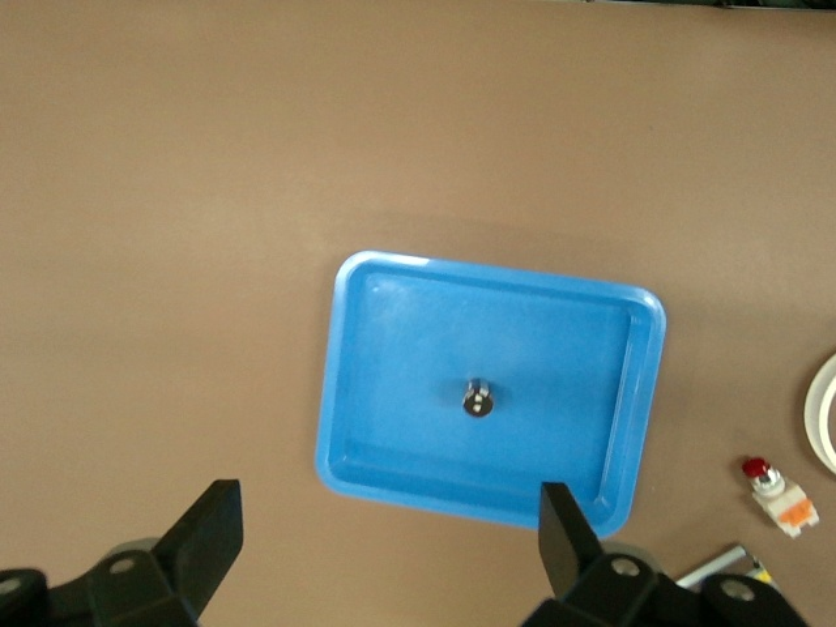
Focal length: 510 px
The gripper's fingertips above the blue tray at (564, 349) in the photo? no
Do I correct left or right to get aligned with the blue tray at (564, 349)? right
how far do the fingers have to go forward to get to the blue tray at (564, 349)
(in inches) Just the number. 14.7
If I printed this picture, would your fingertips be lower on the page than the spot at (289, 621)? no
